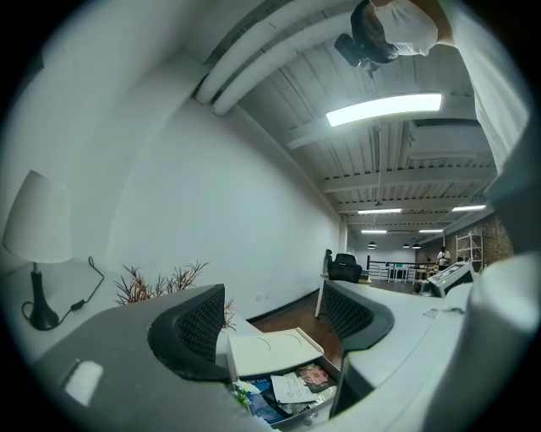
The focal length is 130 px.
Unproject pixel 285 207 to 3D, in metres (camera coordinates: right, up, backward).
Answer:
(0.198, 0.140, -1.904)

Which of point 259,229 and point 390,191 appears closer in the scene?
point 259,229

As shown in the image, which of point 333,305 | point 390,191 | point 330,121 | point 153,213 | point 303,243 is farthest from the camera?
point 390,191

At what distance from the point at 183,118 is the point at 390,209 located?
14.789 feet

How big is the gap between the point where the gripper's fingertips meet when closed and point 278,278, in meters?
1.86

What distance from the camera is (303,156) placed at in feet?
7.15

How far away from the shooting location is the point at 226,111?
3.571 feet

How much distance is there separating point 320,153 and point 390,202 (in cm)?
259.7

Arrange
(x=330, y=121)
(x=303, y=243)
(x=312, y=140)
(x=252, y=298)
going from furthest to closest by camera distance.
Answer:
(x=303, y=243) > (x=312, y=140) > (x=252, y=298) > (x=330, y=121)

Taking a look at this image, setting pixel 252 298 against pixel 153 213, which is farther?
pixel 252 298

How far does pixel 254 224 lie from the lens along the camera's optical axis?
146.9cm

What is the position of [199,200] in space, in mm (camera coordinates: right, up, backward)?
(-629, 140, -1021)

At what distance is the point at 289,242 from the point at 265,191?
89.0cm

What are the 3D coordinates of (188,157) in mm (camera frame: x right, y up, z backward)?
(-726, 513, -928)

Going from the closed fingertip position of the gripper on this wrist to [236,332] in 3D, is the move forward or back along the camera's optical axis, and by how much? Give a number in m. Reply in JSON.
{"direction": "forward", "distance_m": 0.265}

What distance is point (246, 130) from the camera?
1382 millimetres

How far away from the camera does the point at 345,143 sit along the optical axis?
1741 mm

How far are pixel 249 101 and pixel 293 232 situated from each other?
197.8cm

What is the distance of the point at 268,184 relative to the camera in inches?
65.05

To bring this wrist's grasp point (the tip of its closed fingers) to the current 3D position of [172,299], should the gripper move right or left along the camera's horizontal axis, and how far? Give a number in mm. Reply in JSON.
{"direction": "left", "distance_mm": 62}

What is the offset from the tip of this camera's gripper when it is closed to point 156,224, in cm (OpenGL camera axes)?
(-86.6, -0.3, -64.9)

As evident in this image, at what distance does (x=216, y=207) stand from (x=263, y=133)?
1.16m

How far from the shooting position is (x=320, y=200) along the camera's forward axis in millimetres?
2923

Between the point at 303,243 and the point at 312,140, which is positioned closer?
the point at 312,140

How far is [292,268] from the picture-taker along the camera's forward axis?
2.03 m

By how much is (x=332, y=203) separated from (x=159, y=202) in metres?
3.79

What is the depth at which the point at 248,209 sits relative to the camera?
1413mm
